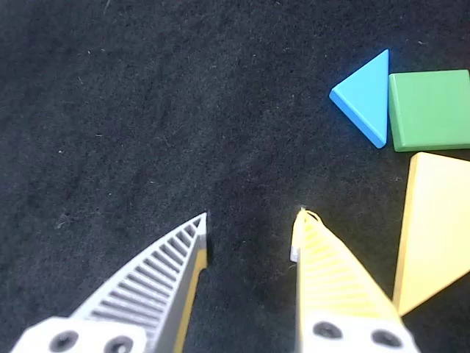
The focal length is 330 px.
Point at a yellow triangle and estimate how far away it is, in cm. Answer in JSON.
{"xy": [432, 227], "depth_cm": 13.5}
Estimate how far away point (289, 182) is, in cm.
14.9
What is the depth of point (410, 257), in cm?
13.4
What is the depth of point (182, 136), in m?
0.158
